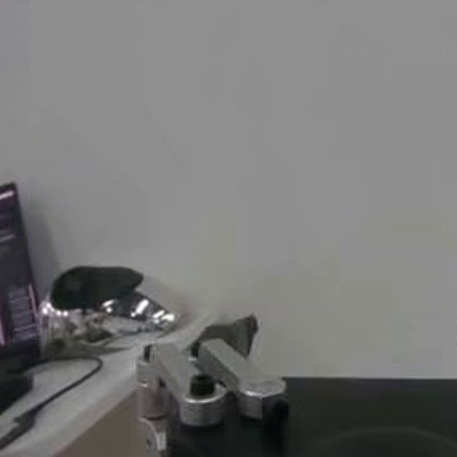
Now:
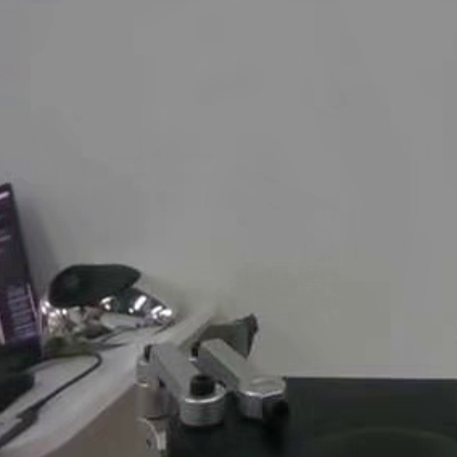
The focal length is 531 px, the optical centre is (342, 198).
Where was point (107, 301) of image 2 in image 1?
[108, 305]
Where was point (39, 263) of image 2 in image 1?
[42, 263]
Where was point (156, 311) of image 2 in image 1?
[159, 315]
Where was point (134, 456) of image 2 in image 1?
out of view
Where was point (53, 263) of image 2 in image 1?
[56, 263]
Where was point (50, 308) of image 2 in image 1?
[51, 309]
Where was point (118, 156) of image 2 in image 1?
[124, 158]
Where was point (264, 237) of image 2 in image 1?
[270, 243]
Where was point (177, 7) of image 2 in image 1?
[188, 9]
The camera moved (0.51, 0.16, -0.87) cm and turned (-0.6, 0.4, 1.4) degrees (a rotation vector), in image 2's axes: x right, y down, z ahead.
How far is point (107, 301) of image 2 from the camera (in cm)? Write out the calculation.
Match in image 1: (108, 305)
Lens distortion: small
Corrected for the turn = (108, 305) rotated by (0.6, -0.4, -1.4) degrees = (107, 305)
Parallax in y = 305 - 301 = 4 px, too small to triangulate
Depth ≈ 66.0 cm
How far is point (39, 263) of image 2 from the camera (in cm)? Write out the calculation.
Match in image 1: (42, 263)
Lens distortion: small
Corrected for the turn = (42, 263) rotated by (0.6, -0.4, -1.4) degrees = (39, 265)
Parallax in y = 265 - 263 = 2 px, too small to triangulate
Depth ≈ 73.5 cm
